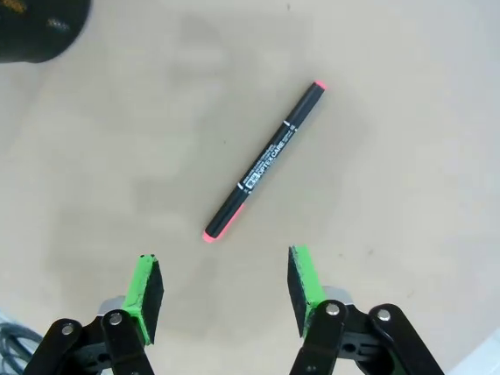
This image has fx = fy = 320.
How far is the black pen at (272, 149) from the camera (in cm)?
21.7
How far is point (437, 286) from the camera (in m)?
0.252
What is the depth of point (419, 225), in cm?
22.6
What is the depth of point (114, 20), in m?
0.175
